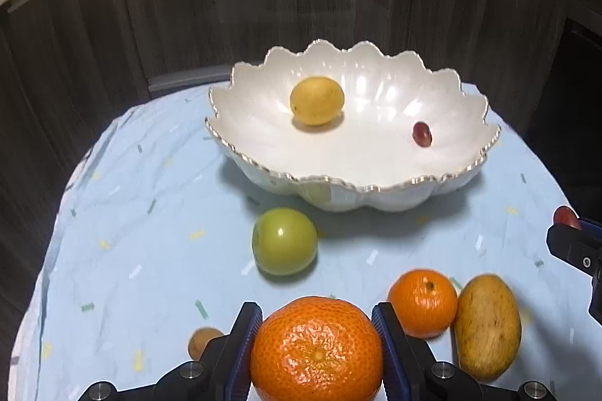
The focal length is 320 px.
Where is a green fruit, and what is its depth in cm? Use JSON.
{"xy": [284, 240], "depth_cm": 20.9}
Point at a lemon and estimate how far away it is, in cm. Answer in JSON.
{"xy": [315, 100], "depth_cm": 31.2}
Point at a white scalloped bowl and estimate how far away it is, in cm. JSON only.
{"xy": [361, 161], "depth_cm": 30.9}
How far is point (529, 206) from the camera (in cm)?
27.3
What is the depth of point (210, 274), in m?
0.232
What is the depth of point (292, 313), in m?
0.098
